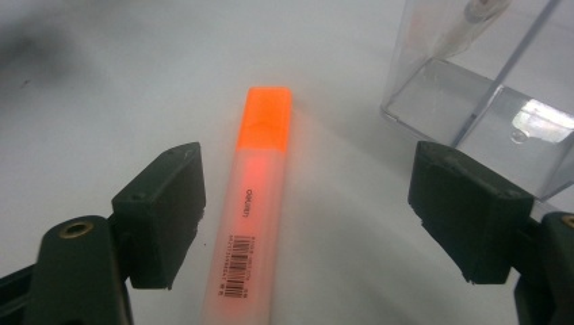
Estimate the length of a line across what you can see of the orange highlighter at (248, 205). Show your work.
Physical size ≈ 2.4 cm
Edges: (226, 203), (281, 210)
Apparent size = √((281 - 226)² + (210 - 203)²) = 55 px
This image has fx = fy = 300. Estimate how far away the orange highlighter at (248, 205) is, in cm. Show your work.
Depth = focal length · physical size / apparent size = 300 · 2.4 / 55 = 13.1 cm
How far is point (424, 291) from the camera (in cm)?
11.5
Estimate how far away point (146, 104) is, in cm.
18.0
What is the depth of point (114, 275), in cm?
5.3
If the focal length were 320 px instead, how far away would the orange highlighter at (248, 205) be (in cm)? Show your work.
Depth = focal length · physical size / apparent size = 320 · 2.4 / 55 = 14.0 cm
